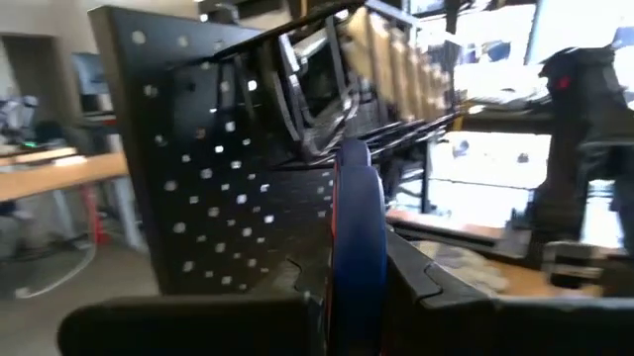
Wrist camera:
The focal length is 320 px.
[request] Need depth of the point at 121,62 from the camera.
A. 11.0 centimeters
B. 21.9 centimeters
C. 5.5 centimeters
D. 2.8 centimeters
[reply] B
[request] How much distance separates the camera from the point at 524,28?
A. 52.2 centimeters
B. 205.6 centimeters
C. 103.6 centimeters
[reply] C
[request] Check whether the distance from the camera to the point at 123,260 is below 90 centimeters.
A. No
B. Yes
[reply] A
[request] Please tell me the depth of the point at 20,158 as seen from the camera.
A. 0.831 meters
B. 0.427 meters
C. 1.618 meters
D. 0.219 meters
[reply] C
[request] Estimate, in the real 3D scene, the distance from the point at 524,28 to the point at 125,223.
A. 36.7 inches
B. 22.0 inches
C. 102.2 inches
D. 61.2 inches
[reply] C
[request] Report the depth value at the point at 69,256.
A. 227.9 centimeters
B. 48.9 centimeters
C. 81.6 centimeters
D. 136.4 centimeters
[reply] A
